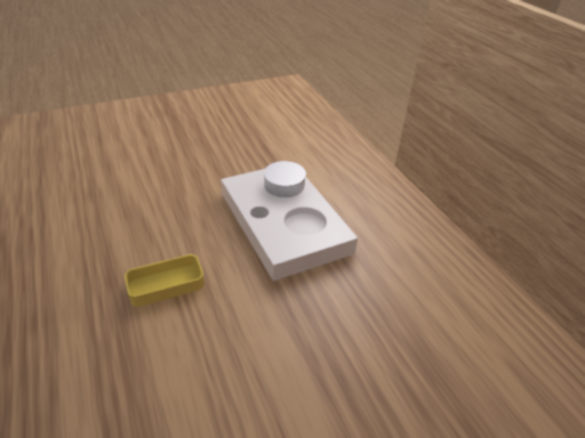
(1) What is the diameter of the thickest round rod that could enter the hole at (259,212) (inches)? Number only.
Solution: 0.9
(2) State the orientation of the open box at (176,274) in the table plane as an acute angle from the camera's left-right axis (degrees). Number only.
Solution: 23
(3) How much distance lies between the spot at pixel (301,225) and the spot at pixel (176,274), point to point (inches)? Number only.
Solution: 6.2
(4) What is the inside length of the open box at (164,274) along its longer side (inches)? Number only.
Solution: 3.0
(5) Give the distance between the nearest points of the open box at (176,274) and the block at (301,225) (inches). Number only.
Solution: 2.7
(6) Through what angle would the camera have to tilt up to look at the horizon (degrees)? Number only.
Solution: 41
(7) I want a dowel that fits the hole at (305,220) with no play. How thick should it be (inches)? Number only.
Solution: 2.1
